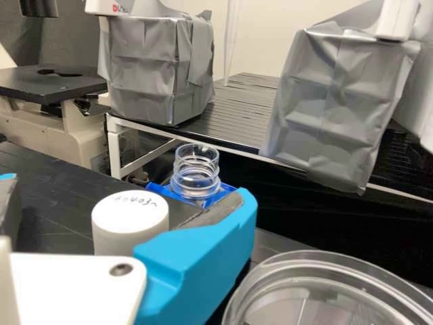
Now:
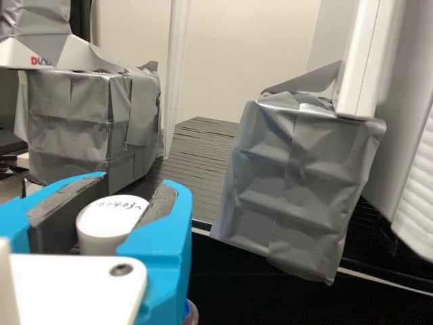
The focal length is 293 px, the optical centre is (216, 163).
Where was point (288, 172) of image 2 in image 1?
[330, 94]
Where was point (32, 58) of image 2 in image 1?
[114, 6]
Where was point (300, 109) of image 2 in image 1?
[343, 34]
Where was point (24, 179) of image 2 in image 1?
[106, 113]
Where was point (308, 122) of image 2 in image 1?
[350, 47]
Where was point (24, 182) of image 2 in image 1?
[106, 116]
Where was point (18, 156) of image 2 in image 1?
[99, 95]
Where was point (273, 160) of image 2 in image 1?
[317, 83]
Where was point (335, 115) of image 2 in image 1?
[374, 38]
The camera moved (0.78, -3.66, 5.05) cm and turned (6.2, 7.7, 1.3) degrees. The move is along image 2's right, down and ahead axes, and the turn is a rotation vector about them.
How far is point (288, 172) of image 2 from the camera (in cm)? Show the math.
Match in image 1: (330, 94)
Lens distortion: small
With the camera's turn undone = (330, 94) rotated by (-6.2, -7.7, -1.3) degrees = (284, 127)
Disparity in y = 127 - 172 = -45 px
Pixels from centre = 127 - 163 = -36 px
Depth = (focal length * move down - pixels from centre * move ahead) / disparity = (293 * (-3.66) - (-36) * 5.05) / (-45) = (-1072.38 - (-181.8)) / (-45) = -890.58 / (-45) = 19.8 cm
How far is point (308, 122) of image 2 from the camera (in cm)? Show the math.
Match in image 1: (350, 47)
Lens distortion: small
With the camera's turn undone = (350, 47) rotated by (-6.2, -7.7, -1.3) degrees = (299, 85)
Disparity in y = 85 - 122 = -37 px
Pixels from centre = 85 - 163 = -78 px
Depth = (focal length * move down - pixels from centre * move ahead) / disparity = (293 * (-3.66) - (-78) * 5.05) / (-37) = (-1072.38 - (-393.9)) / (-37) = -678.48 / (-37) = 18.3 cm
